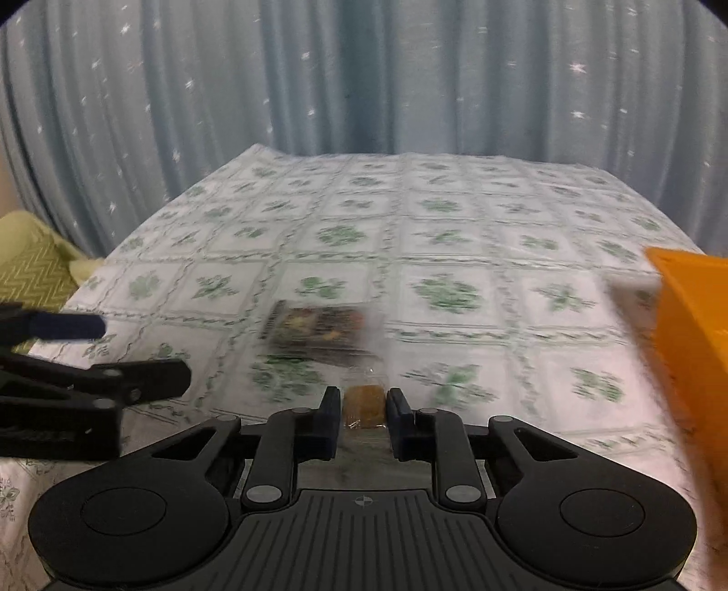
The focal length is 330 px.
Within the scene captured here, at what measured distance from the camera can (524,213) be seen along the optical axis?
359 millimetres

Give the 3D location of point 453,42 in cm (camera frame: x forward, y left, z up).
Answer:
(46.3, -16.8, 50.1)

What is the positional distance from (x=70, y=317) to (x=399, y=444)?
20.1 cm

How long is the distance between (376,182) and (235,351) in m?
0.337

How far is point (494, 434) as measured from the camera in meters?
0.081

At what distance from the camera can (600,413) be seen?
16.2cm

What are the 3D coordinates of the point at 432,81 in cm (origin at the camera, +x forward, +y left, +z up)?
(51.3, -12.9, 43.1)

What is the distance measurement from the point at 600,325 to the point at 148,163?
37.21 inches

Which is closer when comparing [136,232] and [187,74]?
[136,232]

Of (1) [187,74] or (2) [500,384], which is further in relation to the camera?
(1) [187,74]

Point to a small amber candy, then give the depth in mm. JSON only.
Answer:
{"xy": [363, 405], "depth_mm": 131}

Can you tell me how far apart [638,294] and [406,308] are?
0.219 metres

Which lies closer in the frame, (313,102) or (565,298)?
(565,298)

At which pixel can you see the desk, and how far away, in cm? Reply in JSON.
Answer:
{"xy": [455, 237], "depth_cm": 32.0}

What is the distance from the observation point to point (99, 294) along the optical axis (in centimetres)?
30.7

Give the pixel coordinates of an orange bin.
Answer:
(687, 337)

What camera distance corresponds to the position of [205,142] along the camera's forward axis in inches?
26.40

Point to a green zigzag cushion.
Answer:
[34,277]

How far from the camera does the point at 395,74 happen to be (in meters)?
0.524

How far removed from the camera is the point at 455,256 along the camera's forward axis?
294 mm

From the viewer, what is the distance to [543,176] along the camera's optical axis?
1.546 ft

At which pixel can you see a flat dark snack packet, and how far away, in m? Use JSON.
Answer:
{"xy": [319, 330], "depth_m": 0.211}
